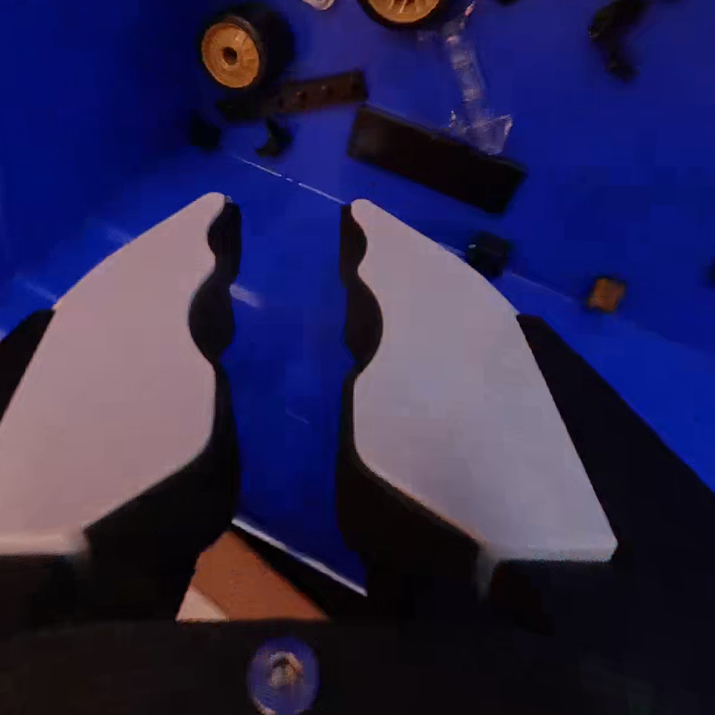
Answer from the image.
[request] Is pixel (353, 245) nearer to the camera than pixel (594, 522), or the other way round?
[reply] Pixel (594, 522)
[request] Is pixel (145, 262) farther from the camera than pixel (332, 303), or is it the other way around?
[reply] Pixel (332, 303)
[request] how far behind pixel (63, 118), depth-wise, is pixel (241, 593), in mm?
[reply] About 168 millimeters
[request] What's the depth to pixel (372, 74), in mm?
[reply] About 158 millimeters
